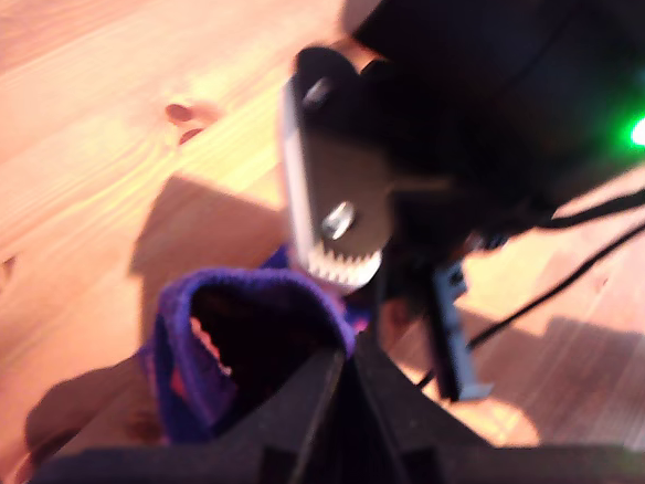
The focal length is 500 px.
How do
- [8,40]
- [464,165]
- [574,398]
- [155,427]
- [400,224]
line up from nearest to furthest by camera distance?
[464,165] → [400,224] → [155,427] → [8,40] → [574,398]

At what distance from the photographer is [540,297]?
0.366 metres

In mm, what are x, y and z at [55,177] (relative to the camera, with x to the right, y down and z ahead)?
(-152, -37, 291)

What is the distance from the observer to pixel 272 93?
353 mm

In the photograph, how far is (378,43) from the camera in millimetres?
136

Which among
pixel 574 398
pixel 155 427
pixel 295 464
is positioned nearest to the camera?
pixel 295 464

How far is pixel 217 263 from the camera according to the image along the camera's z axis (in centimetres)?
30.3

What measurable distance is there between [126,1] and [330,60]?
240mm

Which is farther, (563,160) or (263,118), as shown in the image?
(263,118)

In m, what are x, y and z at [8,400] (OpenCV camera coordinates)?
(-0.154, 0.078, 0.251)

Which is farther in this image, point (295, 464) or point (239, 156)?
point (239, 156)

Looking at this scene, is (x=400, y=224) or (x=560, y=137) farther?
(x=400, y=224)

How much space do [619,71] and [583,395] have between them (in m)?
0.289

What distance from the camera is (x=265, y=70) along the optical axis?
35.7 cm

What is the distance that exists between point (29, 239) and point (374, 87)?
21.3 cm

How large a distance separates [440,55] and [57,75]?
10.48 inches

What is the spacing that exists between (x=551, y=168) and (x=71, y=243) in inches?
9.72

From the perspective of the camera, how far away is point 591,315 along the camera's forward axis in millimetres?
375

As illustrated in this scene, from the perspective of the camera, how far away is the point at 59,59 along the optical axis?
1.029 ft

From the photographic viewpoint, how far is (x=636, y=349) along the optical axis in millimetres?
377

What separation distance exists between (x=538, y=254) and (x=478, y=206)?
0.761ft

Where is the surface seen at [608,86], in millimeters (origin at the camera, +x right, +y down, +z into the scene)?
(76, -42, 133)

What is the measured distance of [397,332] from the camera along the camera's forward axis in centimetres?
32.4
